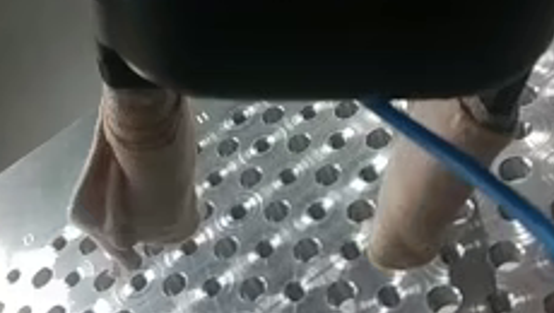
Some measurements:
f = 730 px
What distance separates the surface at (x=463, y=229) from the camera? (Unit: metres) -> 0.202 m
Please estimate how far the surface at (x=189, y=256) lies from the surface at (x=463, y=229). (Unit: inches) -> 3.4 in
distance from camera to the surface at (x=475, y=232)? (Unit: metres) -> 0.200 m
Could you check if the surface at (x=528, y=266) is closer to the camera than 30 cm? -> yes
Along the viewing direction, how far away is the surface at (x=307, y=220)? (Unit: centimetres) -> 22.6 cm
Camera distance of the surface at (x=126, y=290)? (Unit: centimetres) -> 23.6 cm
